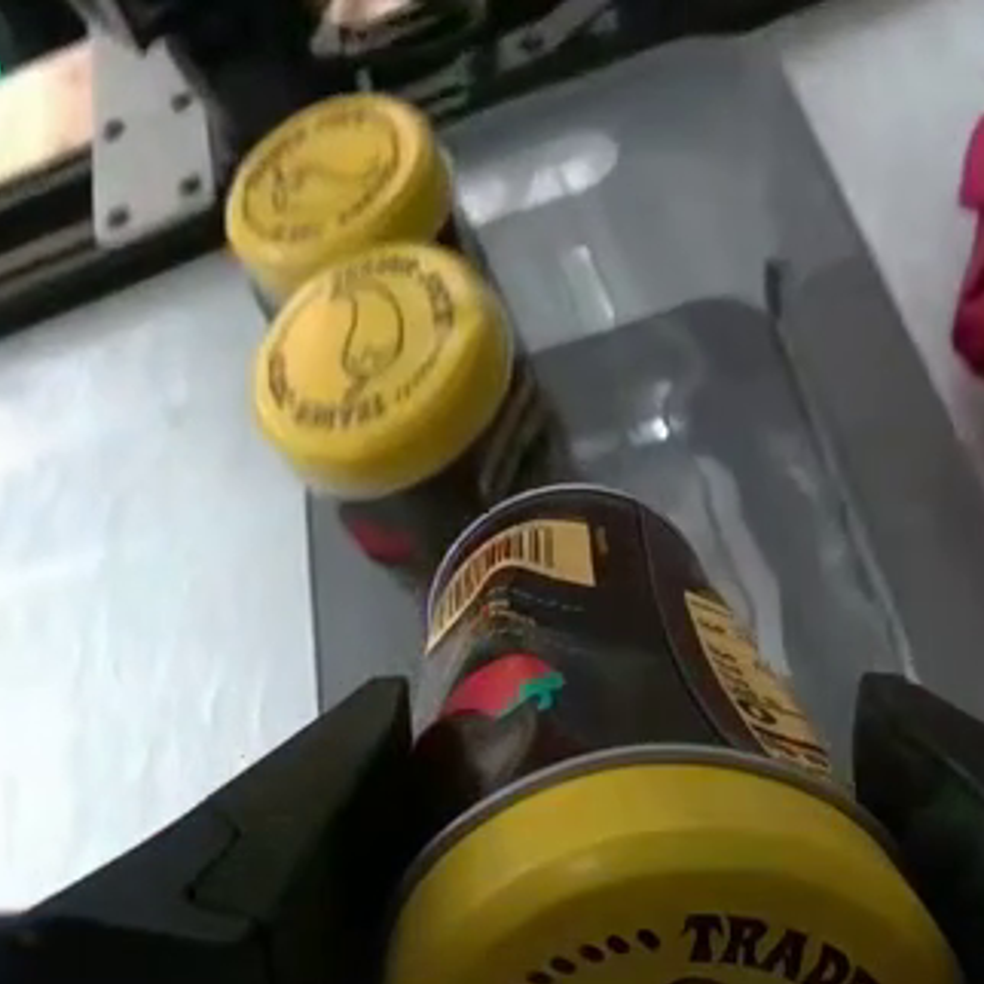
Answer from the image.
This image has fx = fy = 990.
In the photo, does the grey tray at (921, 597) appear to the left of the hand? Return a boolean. False
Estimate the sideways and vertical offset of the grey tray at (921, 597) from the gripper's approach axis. 8.4 cm right, then 3.8 cm down.
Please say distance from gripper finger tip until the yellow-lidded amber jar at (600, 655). 1.9 cm.
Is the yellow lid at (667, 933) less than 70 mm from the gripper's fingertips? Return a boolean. True
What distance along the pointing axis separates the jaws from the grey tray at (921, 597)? 13.3 cm.
